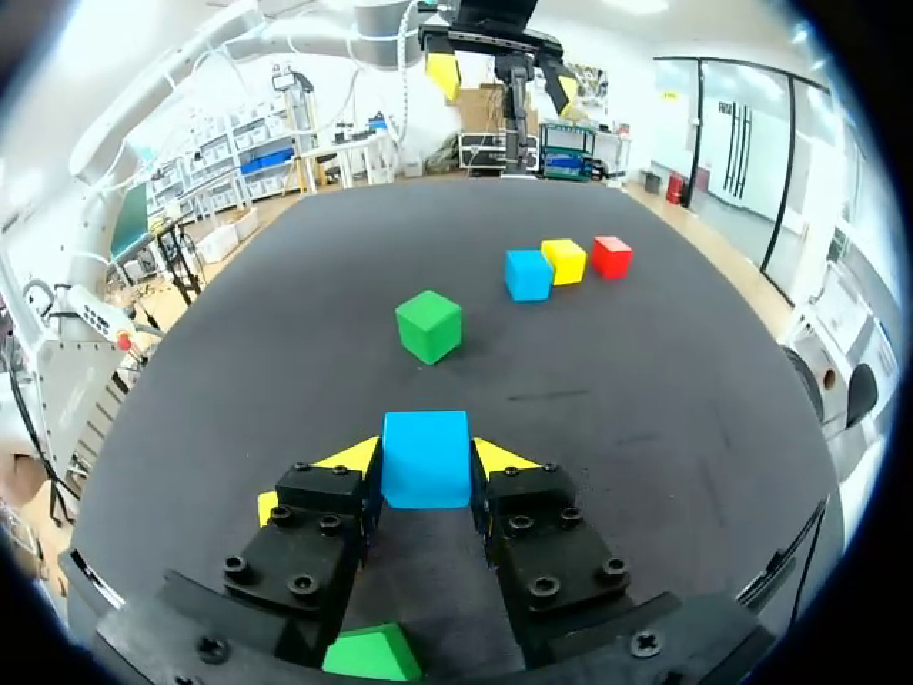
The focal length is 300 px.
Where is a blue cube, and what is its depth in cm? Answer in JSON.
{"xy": [528, 270], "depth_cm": 21.6}
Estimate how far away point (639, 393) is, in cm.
15.8
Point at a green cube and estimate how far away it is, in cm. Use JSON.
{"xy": [430, 320], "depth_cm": 17.6}
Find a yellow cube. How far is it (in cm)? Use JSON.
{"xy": [565, 256], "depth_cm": 23.0}
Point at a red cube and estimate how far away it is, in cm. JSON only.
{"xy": [609, 257], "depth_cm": 23.8}
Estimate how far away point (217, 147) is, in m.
3.10
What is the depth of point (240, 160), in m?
3.37
